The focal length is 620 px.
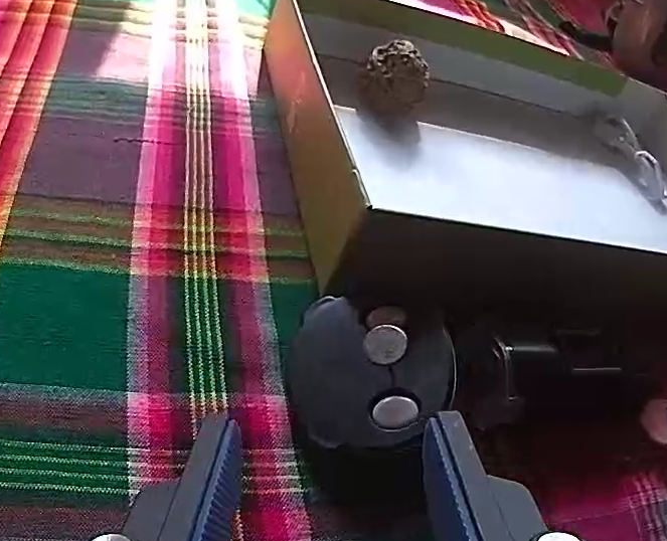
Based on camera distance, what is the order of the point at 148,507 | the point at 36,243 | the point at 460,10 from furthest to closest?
the point at 460,10, the point at 36,243, the point at 148,507

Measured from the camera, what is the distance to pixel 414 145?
247 mm

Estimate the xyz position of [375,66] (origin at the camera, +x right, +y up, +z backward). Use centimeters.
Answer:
(1.7, 8.3, -24.3)

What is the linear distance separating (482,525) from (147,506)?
5.0 centimetres

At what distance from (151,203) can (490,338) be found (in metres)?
0.11

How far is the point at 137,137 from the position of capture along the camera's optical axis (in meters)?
0.20

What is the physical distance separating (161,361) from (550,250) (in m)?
0.11

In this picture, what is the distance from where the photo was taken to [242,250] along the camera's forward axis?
0.593 feet

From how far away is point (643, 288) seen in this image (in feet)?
0.68

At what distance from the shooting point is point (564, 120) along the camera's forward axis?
319mm

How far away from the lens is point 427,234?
160mm

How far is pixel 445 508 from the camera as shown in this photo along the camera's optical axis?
0.09 meters

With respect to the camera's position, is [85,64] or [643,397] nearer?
[643,397]

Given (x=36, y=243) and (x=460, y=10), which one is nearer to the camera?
(x=36, y=243)

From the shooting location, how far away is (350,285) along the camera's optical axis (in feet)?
0.56

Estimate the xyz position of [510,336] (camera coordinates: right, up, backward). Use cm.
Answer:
(4.8, -1.8, -16.2)

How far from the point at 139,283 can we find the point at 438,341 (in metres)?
0.08

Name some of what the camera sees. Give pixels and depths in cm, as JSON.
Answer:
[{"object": "black round disc", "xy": [371, 380], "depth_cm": 14.4}]
